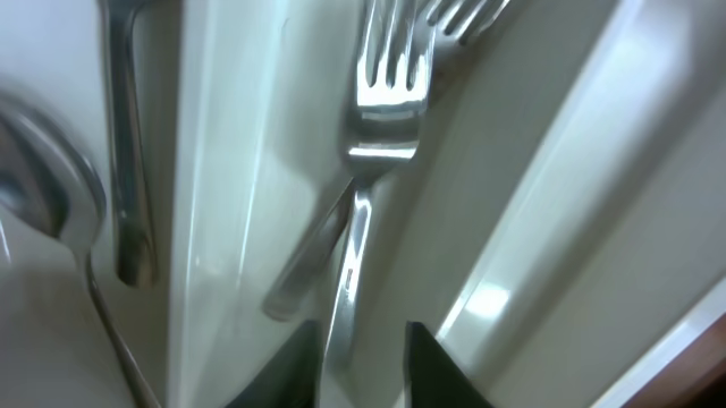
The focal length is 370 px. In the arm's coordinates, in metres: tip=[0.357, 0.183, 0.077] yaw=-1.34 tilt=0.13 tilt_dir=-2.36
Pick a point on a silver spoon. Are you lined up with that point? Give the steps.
Silver spoon: at (51, 188)
Spot straight below the gripper: (348, 188)
Error right in the image ~ -0.117 m
Error up in the image ~ 0.010 m
Image right, in the arm's axes = (cos(yaw), sin(yaw)) = (cos(-1.34), sin(-1.34)) = (0.229, -0.973)
Image up, in the arm's axes = (-sin(yaw), cos(yaw)) = (0.973, 0.229)
Move = error right * image right + error up * image up = -0.117 * (0.229, -0.973) + 0.010 * (0.973, 0.229) = (-0.017, 0.116) m
Goal = tip + move = (0.357, 0.183) + (-0.017, 0.116) = (0.340, 0.299) m
Length of the move = sqrt((-0.017)**2 + 0.116**2) = 0.117 m
Lined up (within 0.02 m)? 0.117 >= 0.02, so no
